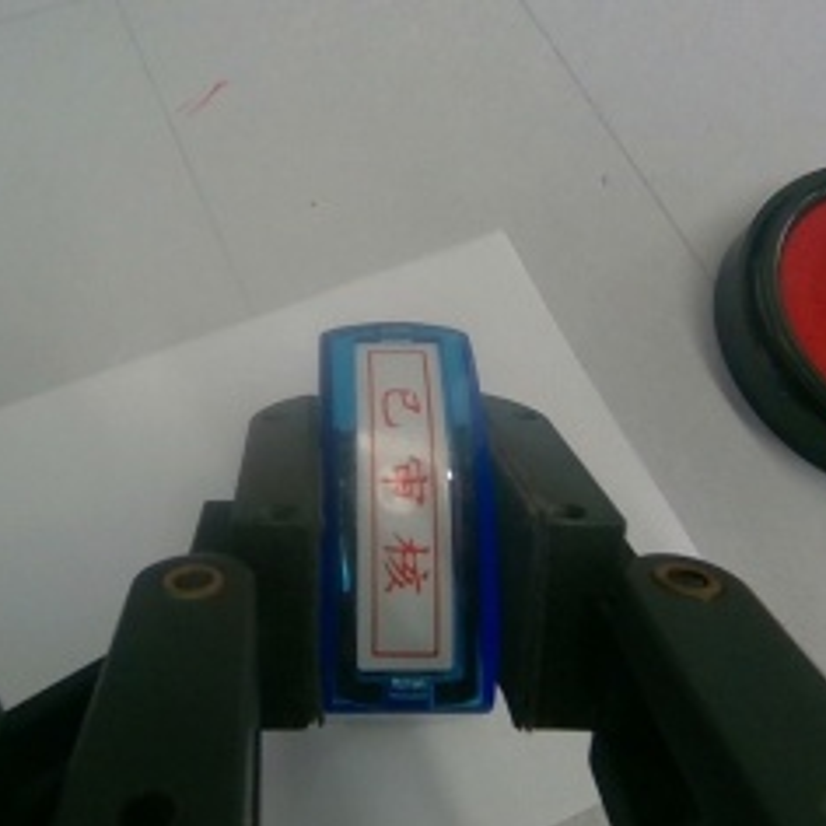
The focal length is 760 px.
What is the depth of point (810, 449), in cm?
14.0
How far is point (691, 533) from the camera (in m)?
0.138
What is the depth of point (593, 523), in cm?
7.2
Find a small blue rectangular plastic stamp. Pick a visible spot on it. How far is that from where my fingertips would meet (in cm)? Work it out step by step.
Where the fingertips would meet: pixel (383, 477), depth ≈ 11.2 cm
Small blue rectangular plastic stamp: pixel (411, 638), depth ≈ 7.7 cm
Ahead = object depth - fingertip depth = 7.7 - 11.2 = -3.5 cm
Right of the fingertips ≈ 0.0 cm
Down from the fingertips ≈ 1.4 cm
Distance = √(ahead² + right² + down²) = √((-3.5)² + 0.0² + 1.4²) = 3.8 cm
